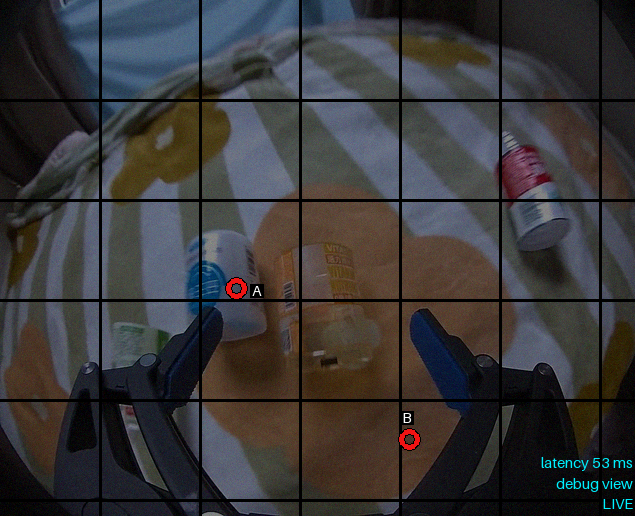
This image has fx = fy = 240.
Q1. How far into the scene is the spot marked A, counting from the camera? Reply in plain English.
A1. From where the picture was taken, the spot marked A is about 159 mm away.

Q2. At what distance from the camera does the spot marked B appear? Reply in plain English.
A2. Relative to the camera, the spot marked B sits at a depth of 126 mm.

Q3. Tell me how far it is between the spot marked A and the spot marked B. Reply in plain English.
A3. The straight-line distance between the spot marked A and the spot marked B is 167 mm.

